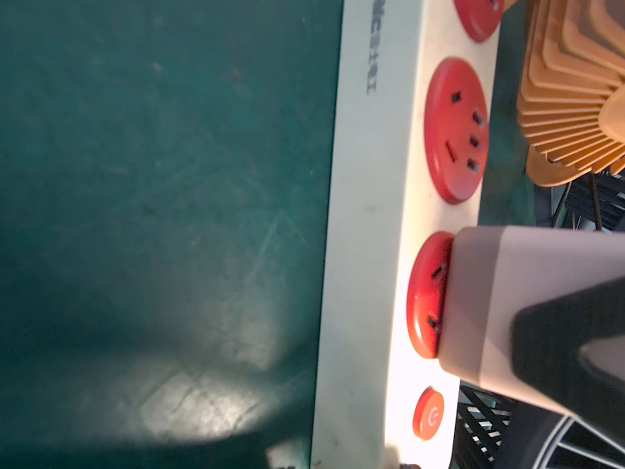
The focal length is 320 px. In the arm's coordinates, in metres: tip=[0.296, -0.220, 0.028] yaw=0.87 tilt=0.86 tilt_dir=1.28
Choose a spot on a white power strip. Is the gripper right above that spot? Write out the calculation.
White power strip: pixel (404, 31)
Spot straight below the gripper: (350, 455)
Gap right in the image: about 0.005 m
Gap up in the image: about 0.104 m
Image right, in the arm's axes = (cos(yaw), sin(yaw)) = (cos(0.87), sin(0.87)) = (0.645, 0.764)
Image up, in the arm's axes = (-sin(yaw), cos(yaw)) = (-0.764, 0.645)
Move = gap right * image right + gap up * image up = 0.005 * (0.645, 0.764) + 0.104 * (-0.764, 0.645) = (-0.076, 0.071) m
New position = tip + move = (0.296, -0.220) + (-0.076, 0.071) = (0.220, -0.149) m
Length of the move = sqrt((-0.076)^2 + 0.071^2) = 0.104 m
Lined up (within 0.02 m)? 0.104 >= 0.02, so no
